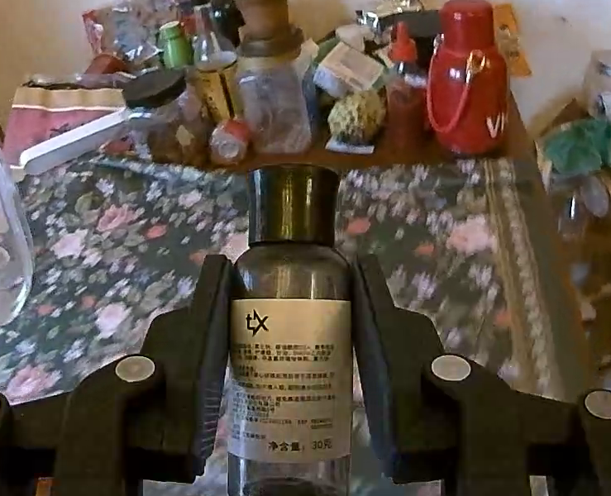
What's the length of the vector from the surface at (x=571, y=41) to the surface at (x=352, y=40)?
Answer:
43.0 centimetres
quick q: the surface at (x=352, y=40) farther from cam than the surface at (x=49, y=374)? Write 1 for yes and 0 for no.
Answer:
1
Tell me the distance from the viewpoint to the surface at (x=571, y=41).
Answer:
80.7 centimetres
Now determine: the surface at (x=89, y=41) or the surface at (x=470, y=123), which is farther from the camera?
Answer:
the surface at (x=89, y=41)
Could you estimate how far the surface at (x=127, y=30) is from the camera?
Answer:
89.4 centimetres
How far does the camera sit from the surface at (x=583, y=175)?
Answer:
79.0 centimetres
